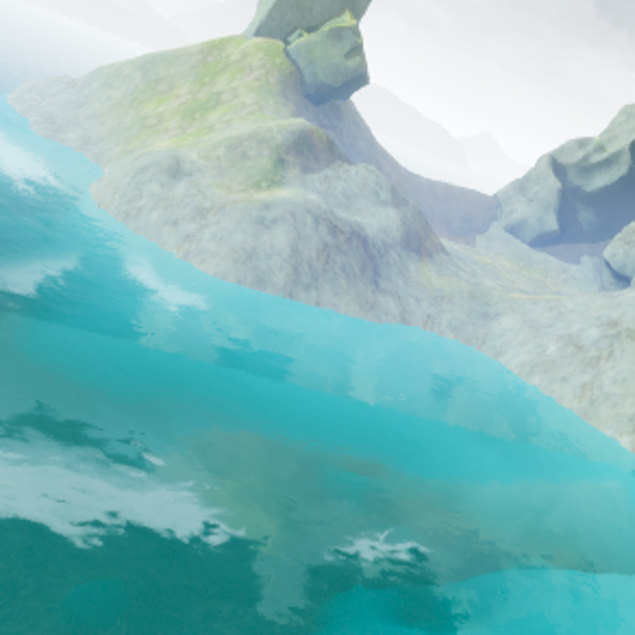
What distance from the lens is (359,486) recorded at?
3069cm

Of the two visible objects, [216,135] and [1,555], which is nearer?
[1,555]

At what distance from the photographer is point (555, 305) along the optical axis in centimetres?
4580

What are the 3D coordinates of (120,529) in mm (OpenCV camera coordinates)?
(-8091, 8804, 28247)

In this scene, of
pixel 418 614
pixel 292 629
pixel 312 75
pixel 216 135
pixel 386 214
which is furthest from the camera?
pixel 312 75

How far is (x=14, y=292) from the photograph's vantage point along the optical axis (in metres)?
40.1

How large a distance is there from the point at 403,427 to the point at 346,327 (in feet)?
24.8

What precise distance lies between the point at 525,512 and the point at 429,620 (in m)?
10.7

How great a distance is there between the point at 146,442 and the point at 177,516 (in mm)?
3690

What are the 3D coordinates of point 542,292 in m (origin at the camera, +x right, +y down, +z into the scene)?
(18.69, -1.81, 57.80)

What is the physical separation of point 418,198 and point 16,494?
165ft

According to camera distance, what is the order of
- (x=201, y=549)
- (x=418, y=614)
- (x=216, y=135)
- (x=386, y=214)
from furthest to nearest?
(x=216, y=135), (x=386, y=214), (x=201, y=549), (x=418, y=614)

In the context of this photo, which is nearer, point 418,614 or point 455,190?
point 418,614

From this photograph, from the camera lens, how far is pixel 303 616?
2253cm

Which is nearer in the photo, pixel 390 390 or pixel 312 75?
pixel 390 390

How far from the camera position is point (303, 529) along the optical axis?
2901 cm

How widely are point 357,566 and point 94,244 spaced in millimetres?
25922

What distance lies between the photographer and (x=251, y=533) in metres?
29.5

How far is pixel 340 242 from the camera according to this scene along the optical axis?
43.9 meters

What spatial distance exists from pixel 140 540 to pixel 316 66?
156ft

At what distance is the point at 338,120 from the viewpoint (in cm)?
6704

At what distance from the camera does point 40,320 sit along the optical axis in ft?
120

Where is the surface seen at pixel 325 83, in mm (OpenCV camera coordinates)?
(951, -18930, 64231)
